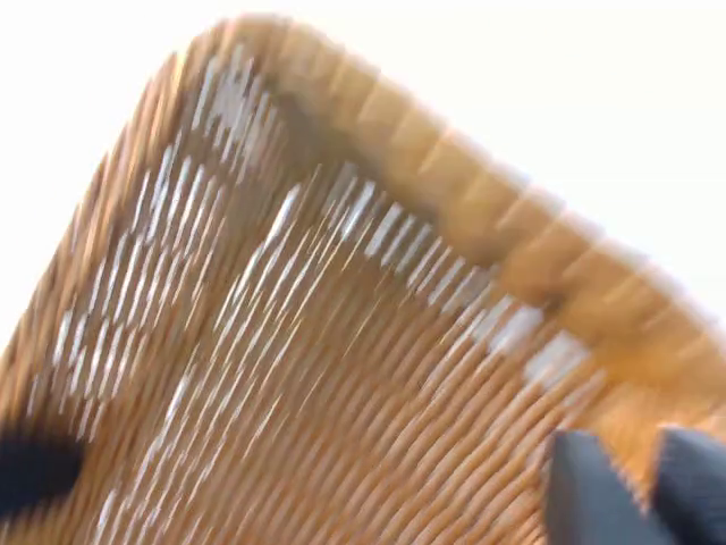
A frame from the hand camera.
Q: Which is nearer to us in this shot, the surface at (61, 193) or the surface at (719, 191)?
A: the surface at (719, 191)
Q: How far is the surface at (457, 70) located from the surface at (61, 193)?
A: ~21.7 centimeters
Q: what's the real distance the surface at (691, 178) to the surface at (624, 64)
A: ~6.1 centimeters
